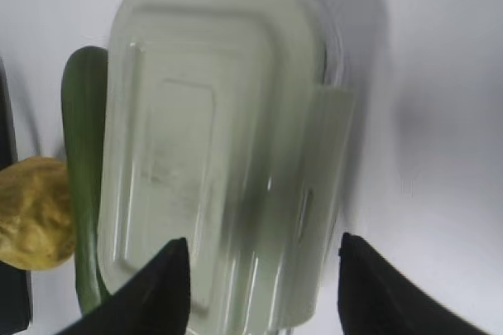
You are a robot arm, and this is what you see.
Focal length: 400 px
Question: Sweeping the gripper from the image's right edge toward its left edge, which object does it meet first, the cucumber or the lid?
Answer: the lid

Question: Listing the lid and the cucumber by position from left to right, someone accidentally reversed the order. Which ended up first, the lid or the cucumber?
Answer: the lid

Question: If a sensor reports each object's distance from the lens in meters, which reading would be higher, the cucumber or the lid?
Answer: the cucumber

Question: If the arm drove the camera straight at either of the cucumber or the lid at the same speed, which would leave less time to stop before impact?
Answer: the lid

